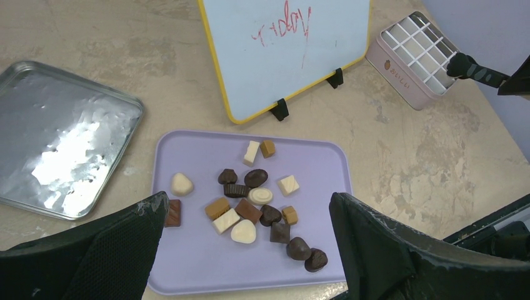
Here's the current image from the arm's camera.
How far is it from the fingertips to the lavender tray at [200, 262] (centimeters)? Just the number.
24.5
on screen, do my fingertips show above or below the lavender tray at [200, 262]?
above
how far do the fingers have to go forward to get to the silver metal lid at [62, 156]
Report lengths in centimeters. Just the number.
14.9
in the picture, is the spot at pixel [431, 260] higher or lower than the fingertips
lower
